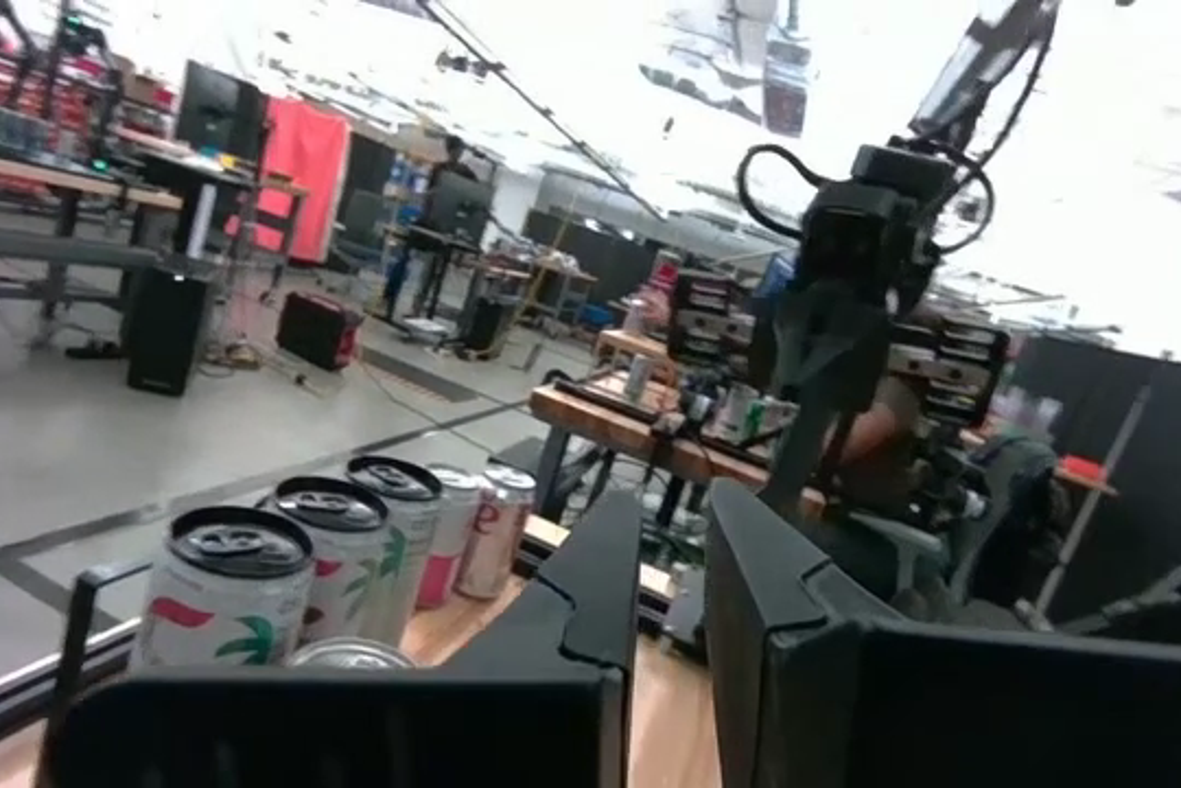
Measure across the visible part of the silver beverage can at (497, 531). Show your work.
True span ≈ 13.3 cm
Opposite edges: (480, 599), (513, 469)
Span in the image = sqrt((513 - 480)^2 + (599 - 469)^2) = 134 px
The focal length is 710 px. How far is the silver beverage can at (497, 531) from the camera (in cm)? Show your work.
Depth = focal length * true span / span in the image = 710 * 13.3 / 134 = 70.5 cm
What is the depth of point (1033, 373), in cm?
423.9
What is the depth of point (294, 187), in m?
5.303
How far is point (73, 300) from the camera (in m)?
3.486
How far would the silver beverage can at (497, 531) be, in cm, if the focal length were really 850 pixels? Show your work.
Depth = focal length * true span / span in the image = 850 * 13.3 / 134 = 84.4 cm
